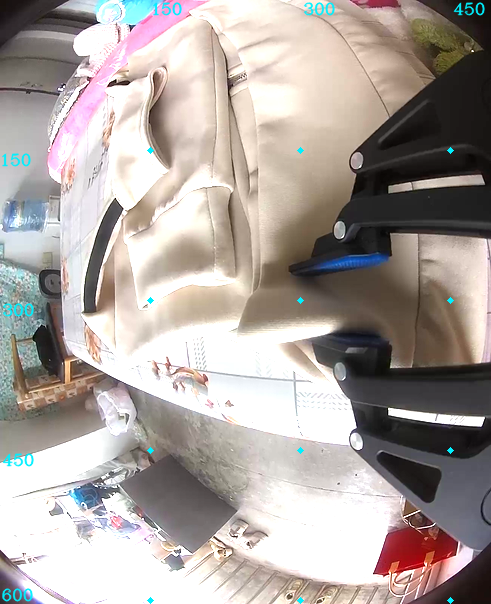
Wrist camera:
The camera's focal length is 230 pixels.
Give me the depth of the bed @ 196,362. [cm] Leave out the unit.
19.3
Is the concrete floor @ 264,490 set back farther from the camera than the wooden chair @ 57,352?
nope
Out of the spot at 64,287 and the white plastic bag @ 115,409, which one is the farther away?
white plastic bag @ 115,409
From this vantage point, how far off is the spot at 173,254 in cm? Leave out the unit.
15.6
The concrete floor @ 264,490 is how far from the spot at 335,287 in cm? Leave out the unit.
111.4
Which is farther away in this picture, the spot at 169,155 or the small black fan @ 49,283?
small black fan @ 49,283
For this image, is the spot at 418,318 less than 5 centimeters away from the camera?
nope
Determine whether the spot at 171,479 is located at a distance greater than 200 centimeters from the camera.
nope
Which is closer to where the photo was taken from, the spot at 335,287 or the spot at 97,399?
spot at 335,287
